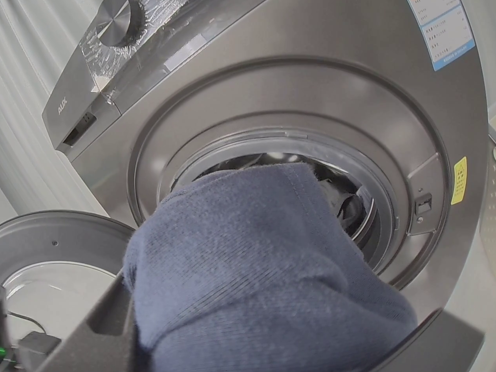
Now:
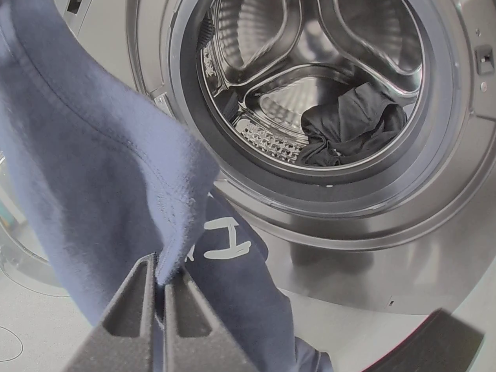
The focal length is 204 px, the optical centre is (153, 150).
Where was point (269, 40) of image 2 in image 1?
hidden
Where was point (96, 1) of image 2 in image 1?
[95, 146]
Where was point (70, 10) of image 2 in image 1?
[66, 142]
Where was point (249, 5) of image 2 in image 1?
hidden
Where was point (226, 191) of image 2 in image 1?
hidden
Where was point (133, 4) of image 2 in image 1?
[134, 160]
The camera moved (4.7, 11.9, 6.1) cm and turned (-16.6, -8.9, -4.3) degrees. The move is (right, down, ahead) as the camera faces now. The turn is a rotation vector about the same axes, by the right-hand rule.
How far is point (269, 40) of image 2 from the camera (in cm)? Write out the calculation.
In image 1: hidden, so can't triangulate
Estimated depth ≈ 37.9 cm
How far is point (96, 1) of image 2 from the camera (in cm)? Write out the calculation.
In image 1: (95, 146)
Lens distortion: too large to triangulate
Estimated depth ≈ 26.0 cm
